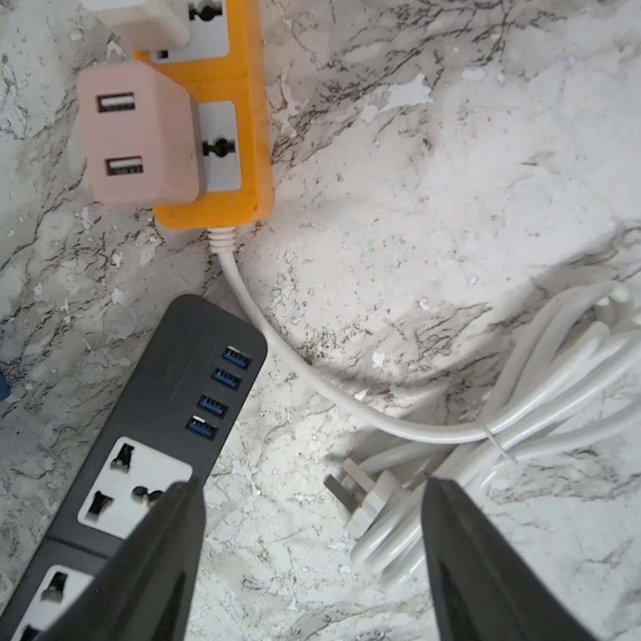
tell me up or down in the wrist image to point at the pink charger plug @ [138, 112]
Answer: Up.
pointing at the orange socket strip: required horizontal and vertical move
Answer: Left 3.1 centimetres, then up 7.8 centimetres.
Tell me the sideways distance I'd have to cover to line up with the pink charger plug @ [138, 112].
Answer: Left 5.2 centimetres.
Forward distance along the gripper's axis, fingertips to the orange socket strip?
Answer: Roughly 11.7 centimetres.
